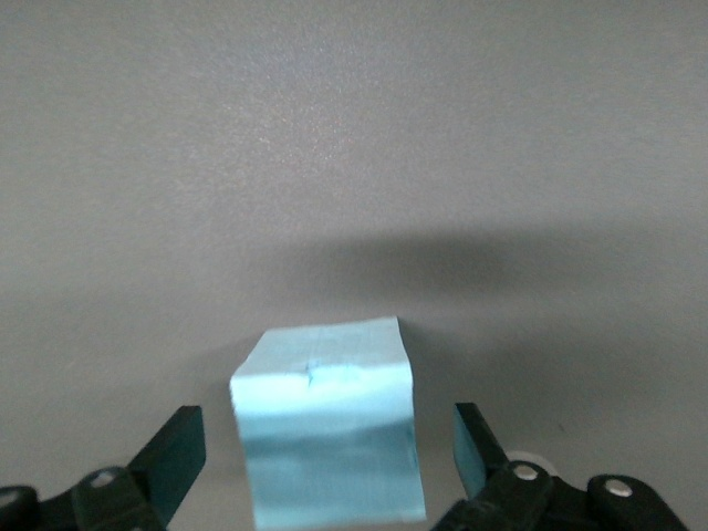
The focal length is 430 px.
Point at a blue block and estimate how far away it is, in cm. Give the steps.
Pixel: (323, 393)
Edge pixels: (240, 435), (413, 418)
Size in the image = √((413 − 240)² + (435 − 418)²) = 174 px
Actual size ≈ 5.8 cm
Distance = focal length × actual size ÷ size in the image = 430 × 5.8 ÷ 174 = 14.3 cm
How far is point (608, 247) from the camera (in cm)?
18.3
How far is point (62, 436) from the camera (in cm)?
20.3
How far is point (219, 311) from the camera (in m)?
0.192
